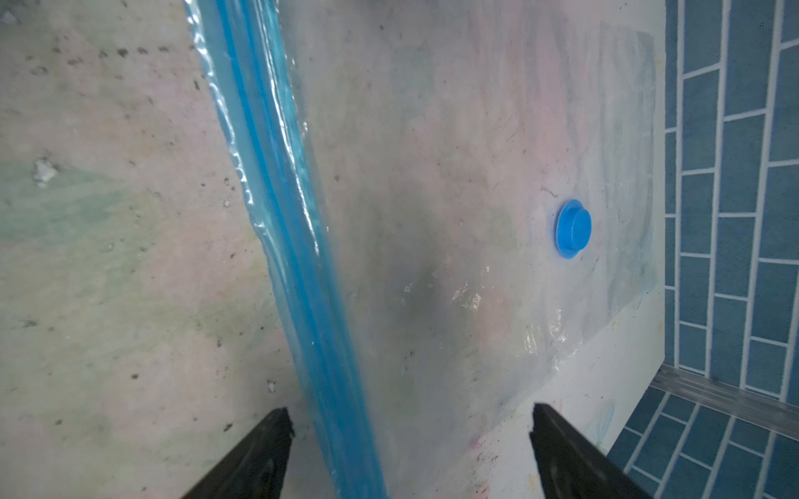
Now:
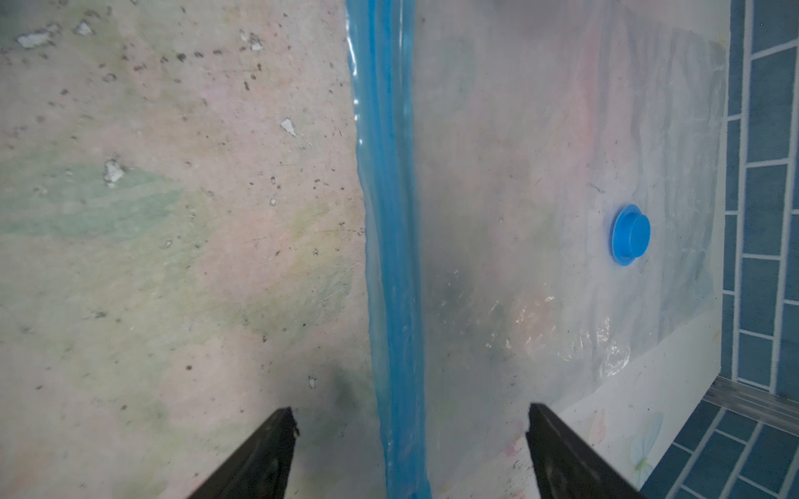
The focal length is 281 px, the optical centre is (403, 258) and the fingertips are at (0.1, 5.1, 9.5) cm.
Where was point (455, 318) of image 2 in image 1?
[420, 317]
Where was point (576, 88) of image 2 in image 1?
[530, 98]
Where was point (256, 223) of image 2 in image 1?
[209, 225]
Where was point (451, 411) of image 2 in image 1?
[416, 409]
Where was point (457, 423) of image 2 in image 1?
[421, 421]
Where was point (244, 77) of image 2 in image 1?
[194, 76]
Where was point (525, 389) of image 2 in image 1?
[488, 383]
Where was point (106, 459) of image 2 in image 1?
[38, 480]
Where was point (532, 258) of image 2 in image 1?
[490, 258]
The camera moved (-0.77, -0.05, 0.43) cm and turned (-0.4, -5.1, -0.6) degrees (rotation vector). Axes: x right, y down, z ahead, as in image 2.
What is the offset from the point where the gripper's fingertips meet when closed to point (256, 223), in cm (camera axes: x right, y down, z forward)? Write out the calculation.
Match in image 1: (209, 225)
Lens distortion: small
With the camera's turn undone = (209, 225) rotated by (0.4, 5.1, 0.6) degrees = (244, 223)
Disparity in x = 244 - 256 = -12 px
Pixels from centre = 244 - 403 = -159 px
Depth = (focal length · move right - pixels from centre · move ahead) / disparity = (281 · (-0.77) - (-159) · 0.43) / (-12) = (-216.37 - (-68.37)) / (-12) = -148 / (-12) = 12.3 cm
Right of the camera = (x - centre x) · depth / focal length = (256 - 403) · 12.3 / 281 = -6.4 cm
Down from the camera = (y - centre y) · depth / focal length = (223 - 258) · 12.3 / 281 = -1.5 cm
Offset = (right, down, depth) - fingertips = (-6.4, -1.5, 12.3) - (0.1, 5.1, 9.5) = (-6.5, -6.6, 2.8) cm
Between the fingers? no
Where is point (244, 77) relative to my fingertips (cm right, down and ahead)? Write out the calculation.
Match in image 1: (194, 76)
Lens distortion: small
With the camera's turn undone = (194, 76) rotated by (0.4, 5.1, 0.6) degrees = (231, 82)
Disparity in x = 231 - 244 = -13 px
Pixels from centre = 231 - 403 = -172 px
Depth = (focal length · move right - pixels from centre · move ahead) / disparity = (281 · (-0.77) - (-172) · 0.43) / (-13) = (-216.37 - (-73.96)) / (-13) = -142.41 / (-13) = 11.0 cm
Right of the camera ≈ -6.3 cm
Down from the camera ≈ -6.7 cm
Offset = (right, down, depth) - fingertips = (-6.3, -6.7, 11.0) - (0.1, 5.1, 9.5) = (-6.4, -11.8, 1.5) cm
Between the fingers? no
